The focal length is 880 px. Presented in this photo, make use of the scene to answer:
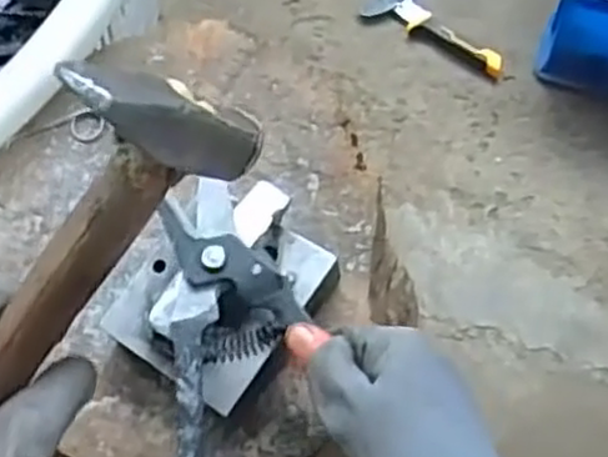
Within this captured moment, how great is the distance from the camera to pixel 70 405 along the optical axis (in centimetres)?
28.5

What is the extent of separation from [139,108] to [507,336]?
56.8 cm

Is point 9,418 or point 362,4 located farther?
point 362,4

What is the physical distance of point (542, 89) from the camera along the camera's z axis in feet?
2.757

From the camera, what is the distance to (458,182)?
0.811 metres

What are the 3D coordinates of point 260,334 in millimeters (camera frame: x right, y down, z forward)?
(-21, 50, 421)

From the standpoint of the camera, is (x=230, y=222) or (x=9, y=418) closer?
(x=9, y=418)

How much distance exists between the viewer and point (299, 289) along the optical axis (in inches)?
16.97

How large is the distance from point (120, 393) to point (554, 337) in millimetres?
420

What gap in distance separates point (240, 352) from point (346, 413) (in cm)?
8.3

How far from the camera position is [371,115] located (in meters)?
0.849

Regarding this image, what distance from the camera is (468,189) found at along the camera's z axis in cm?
80.8

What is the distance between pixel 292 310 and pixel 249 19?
0.562 meters

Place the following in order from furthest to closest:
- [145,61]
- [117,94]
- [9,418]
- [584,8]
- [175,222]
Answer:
[584,8]
[145,61]
[175,222]
[9,418]
[117,94]

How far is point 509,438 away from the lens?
71.5 centimetres

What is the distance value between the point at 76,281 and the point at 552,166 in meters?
0.617

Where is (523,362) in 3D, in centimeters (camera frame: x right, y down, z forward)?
(18.4, 11.2, 73.5)

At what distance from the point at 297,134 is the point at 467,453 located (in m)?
0.229

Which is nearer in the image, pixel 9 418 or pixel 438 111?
pixel 9 418

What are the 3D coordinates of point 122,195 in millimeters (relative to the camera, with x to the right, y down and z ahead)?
(-55, -10, 266)

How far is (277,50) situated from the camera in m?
0.521

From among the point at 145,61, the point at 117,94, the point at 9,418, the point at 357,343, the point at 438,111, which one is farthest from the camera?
the point at 438,111

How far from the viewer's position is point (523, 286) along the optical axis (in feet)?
2.467
